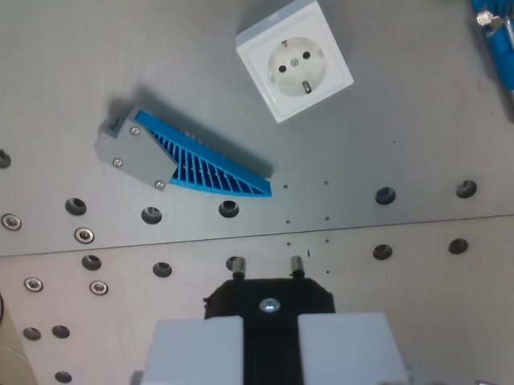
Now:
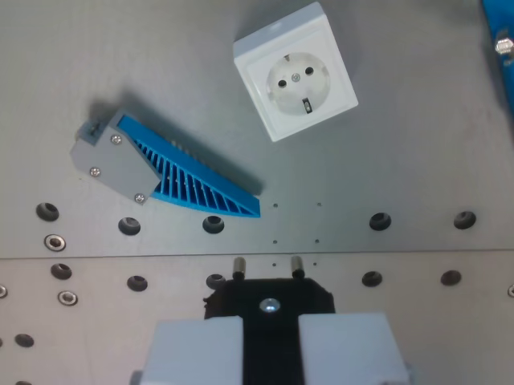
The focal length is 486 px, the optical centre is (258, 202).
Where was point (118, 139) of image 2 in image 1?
[136, 130]
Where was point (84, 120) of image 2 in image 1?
[105, 117]
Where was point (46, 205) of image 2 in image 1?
[74, 201]
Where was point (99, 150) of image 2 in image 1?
[120, 142]
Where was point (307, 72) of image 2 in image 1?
[305, 56]
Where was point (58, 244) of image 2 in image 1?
[87, 236]
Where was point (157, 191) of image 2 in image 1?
[174, 177]
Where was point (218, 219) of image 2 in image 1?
[233, 204]
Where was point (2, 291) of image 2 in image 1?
[38, 285]
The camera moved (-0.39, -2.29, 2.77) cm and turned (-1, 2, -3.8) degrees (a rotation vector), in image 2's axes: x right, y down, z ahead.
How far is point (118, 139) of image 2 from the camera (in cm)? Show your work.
In image 1: (136, 130)
Lens distortion: small
Corrected for the turn = (136, 130) rotated by (1, -2, 3.8) degrees = (123, 112)
Parallax in y = 112 - 139 = -27 px
Pixels from centre = 112 - 202 = -90 px
Depth = (focal length × move down - pixels from centre × move ahead) / parallax = (486 × (-2.29) - (-90) × 2.77) / (-27) = (-1112.94 - (-249.3)) / (-27) = -863.64 / (-27) = 32.0 cm
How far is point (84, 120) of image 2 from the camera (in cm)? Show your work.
In image 1: (105, 117)
Lens distortion: small
Corrected for the turn = (105, 117) rotated by (1, -2, 3.8) degrees = (92, 97)
Parallax in y = 97 - 120 = -23 px
Pixels from centre = 97 - 202 = -105 px
Depth = (focal length × move down - pixels from centre × move ahead) / parallax = (486 × (-2.29) - (-105) × 2.77) / (-23) = (-1112.94 - (-290.85)) / (-23) = -822.09 / (-23) = 35.7 cm
